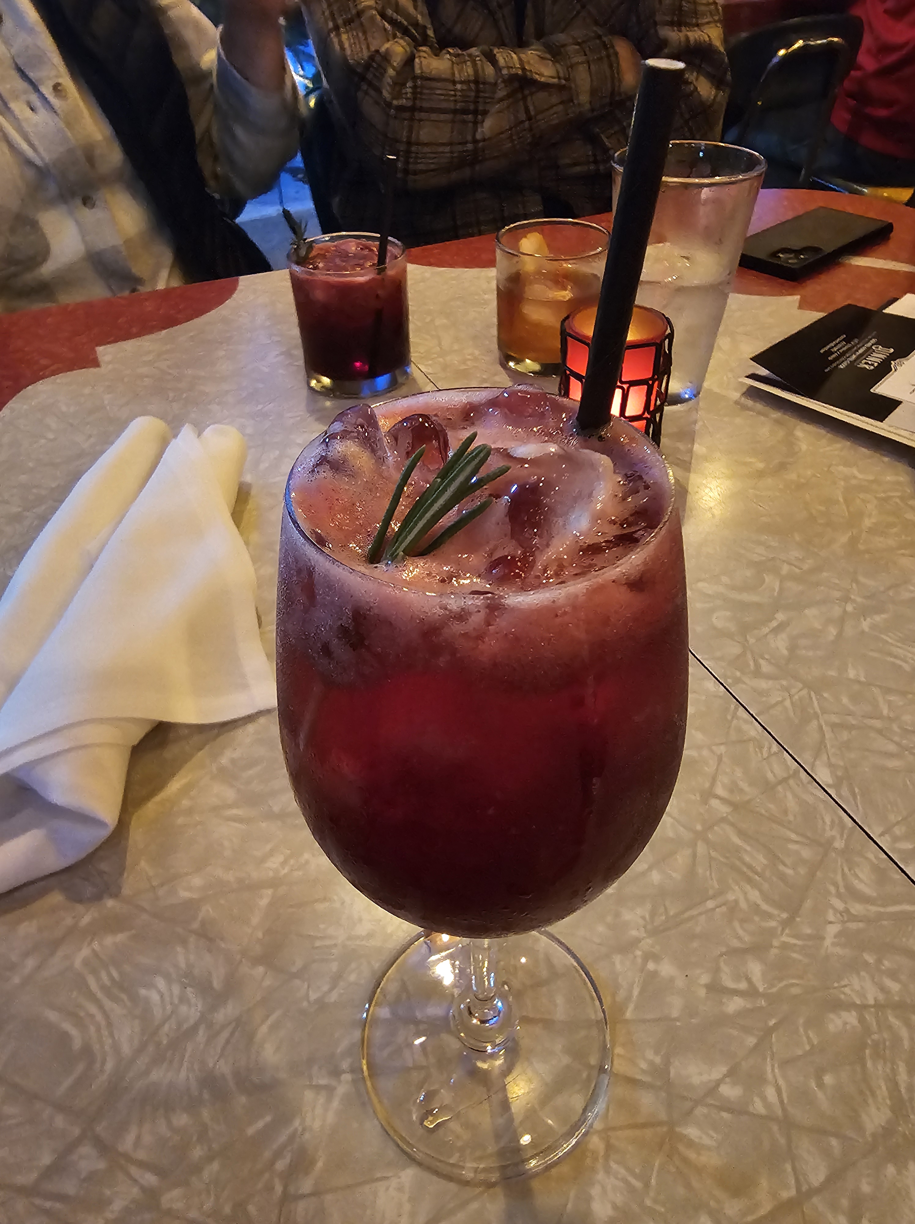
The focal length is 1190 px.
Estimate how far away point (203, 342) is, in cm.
74.8
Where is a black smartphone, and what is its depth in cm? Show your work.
Position in the image: (810, 243)
Opposite edges: (740, 260), (891, 222)
Span in the image = sqrt((891 - 740)^2 + (260 - 222)^2) = 156 px
Real span: about 10.7 cm
Depth = focal length * real span / span in the image = 1190 * 10.7 / 156 = 81.6 cm
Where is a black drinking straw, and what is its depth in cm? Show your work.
Position in the image: (630, 236)
Opposite edges: (590, 431), (667, 60)
Span in the image = sqrt((667 - 590)^2 + (431 - 60)^2) = 379 px
Real span: about 11.1 cm
Depth = focal length * real span / span in the image = 1190 * 11.1 / 379 = 34.9 cm
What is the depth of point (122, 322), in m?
0.77
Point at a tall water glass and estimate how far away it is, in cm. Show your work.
Position in the image: (696, 246)
Opposite edges: (679, 403), (706, 141)
Span in the image = sqrt((706 - 679)^2 + (403 - 141)^2) = 263 px
Real span: about 14.9 cm
Depth = focal length * real span / span in the image = 1190 * 14.9 / 263 = 67.4 cm
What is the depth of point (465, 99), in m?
1.00
